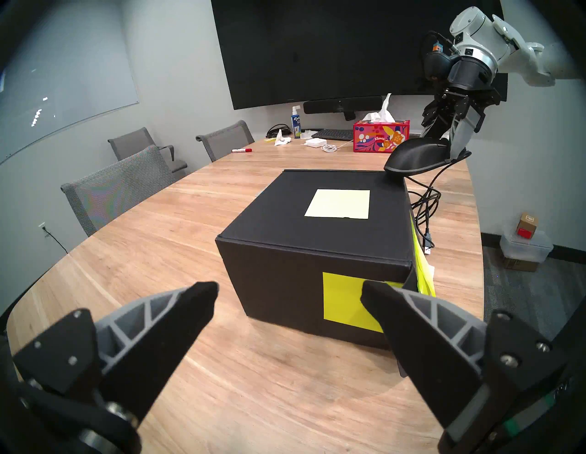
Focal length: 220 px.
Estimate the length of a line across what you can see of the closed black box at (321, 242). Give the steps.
True size ~ 26.1 cm
Edges: (302, 331), (338, 169)
Size in pixels = sqrt((338 - 302)**2 + (331 - 169)**2) = 166 px
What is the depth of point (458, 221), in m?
0.465
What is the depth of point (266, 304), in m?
0.294
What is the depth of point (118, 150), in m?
1.968
